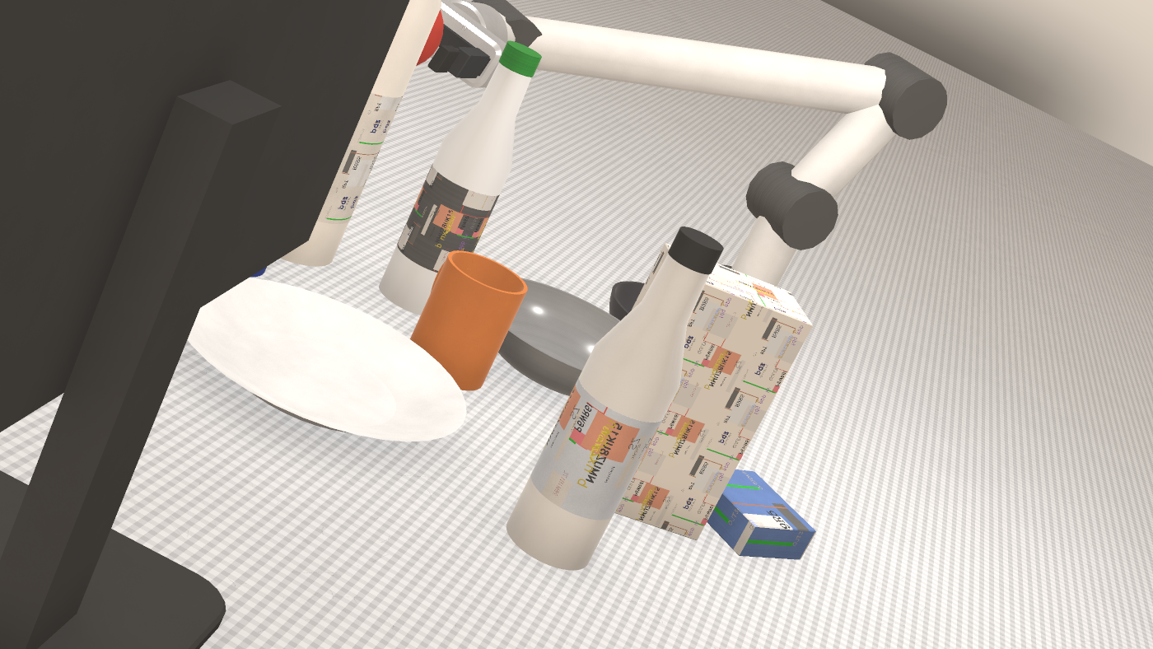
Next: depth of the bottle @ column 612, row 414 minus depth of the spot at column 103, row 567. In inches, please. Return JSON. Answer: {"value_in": 8}
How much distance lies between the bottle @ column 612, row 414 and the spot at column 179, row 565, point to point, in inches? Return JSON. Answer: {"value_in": 12}
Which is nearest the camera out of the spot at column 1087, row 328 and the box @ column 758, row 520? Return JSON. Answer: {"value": "box @ column 758, row 520"}
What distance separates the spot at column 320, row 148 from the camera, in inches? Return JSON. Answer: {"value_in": 36}
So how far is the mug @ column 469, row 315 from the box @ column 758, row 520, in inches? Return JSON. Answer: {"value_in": 10}
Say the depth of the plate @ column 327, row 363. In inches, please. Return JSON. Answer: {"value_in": 47}
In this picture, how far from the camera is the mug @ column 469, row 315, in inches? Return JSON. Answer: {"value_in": 49}
